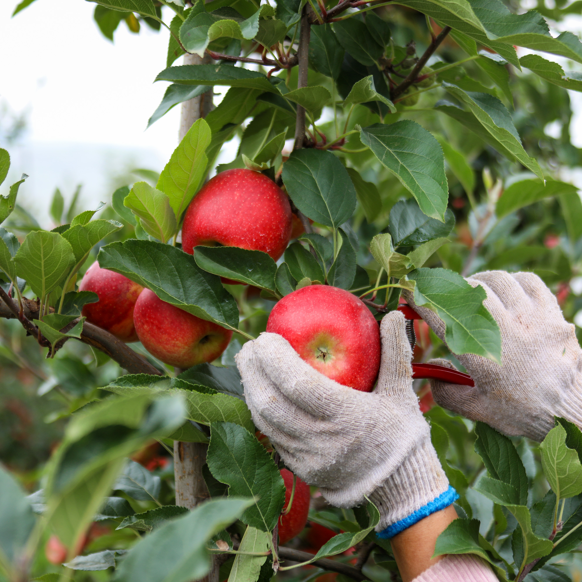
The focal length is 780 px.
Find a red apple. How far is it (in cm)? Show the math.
Pixel: (331, 333)
Edge pixels: (284, 297), (377, 371)
Span in the image = √((377 - 284)² + (371 - 297)²) = 119 px
Actual span ≈ 8.0 cm
Depth = focal length × actual span / span in the image = 780 × 8.0 / 119 = 52.4 cm
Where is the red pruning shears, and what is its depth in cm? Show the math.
Pixel: (431, 367)
Edge pixels: (399, 305), (462, 385)
Span in the image = √((462 - 399)² + (385 - 305)²) = 102 px
Actual span ≈ 7.9 cm
Depth = focal length × actual span / span in the image = 780 × 7.9 / 102 = 60.4 cm
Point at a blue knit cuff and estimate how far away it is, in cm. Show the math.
Pixel: (421, 513)
Edge pixels: (380, 538), (457, 493)
Span in the image = √((457 - 380)² + (538 - 493)²) = 89 px
Actual span ≈ 6.0 cm
Depth = focal length × actual span / span in the image = 780 × 6.0 / 89 = 52.6 cm
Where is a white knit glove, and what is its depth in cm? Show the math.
Pixel: (349, 428)
Edge pixels: (244, 345), (447, 505)
Span in the image = √((447 - 244)² + (505 - 345)²) = 258 px
Actual span ≈ 17.2 cm
Depth = focal length × actual span / span in the image = 780 × 17.2 / 258 = 52.0 cm
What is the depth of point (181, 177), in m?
0.545
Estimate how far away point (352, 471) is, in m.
0.532
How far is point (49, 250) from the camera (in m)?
0.528
